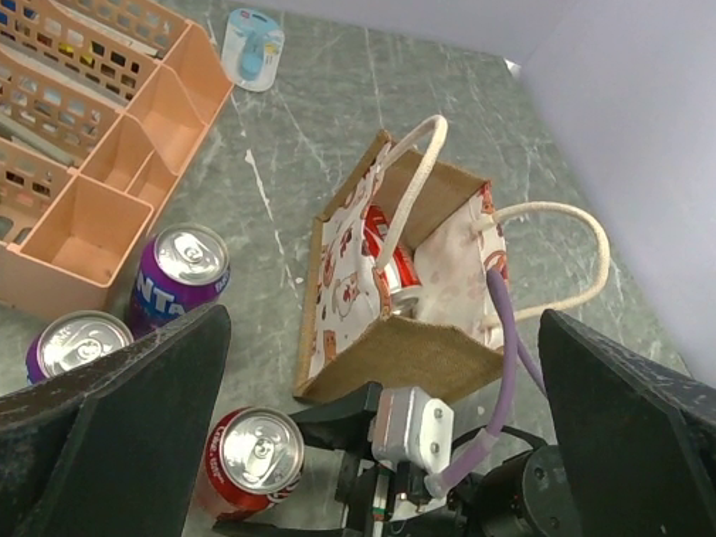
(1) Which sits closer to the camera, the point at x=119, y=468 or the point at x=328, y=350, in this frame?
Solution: point at x=119, y=468
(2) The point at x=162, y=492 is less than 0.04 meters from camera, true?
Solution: no
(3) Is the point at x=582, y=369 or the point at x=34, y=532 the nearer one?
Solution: point at x=34, y=532
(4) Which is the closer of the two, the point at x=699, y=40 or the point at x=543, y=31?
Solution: point at x=699, y=40
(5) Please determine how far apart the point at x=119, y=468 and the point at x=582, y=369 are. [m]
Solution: 0.089
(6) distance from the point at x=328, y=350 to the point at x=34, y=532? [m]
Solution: 0.423
